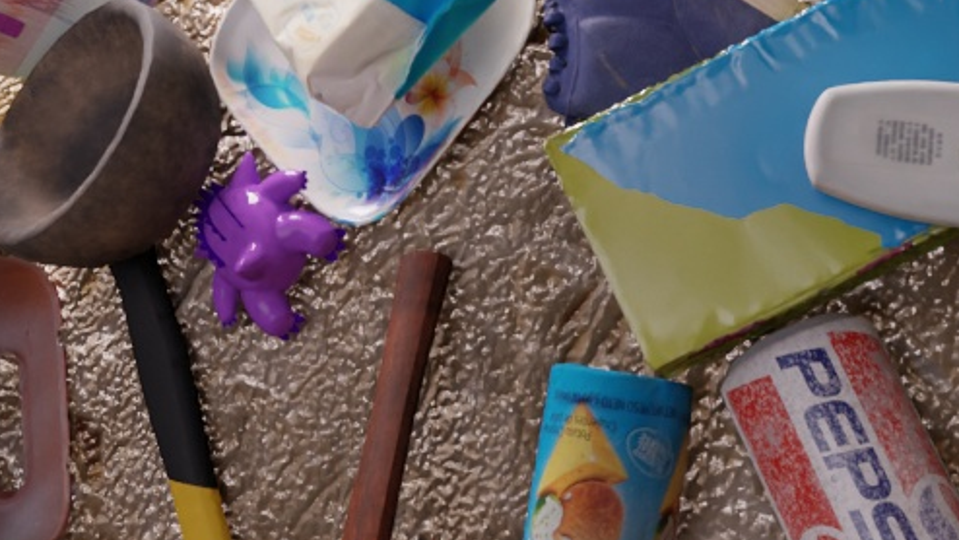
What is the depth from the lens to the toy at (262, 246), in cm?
101.2
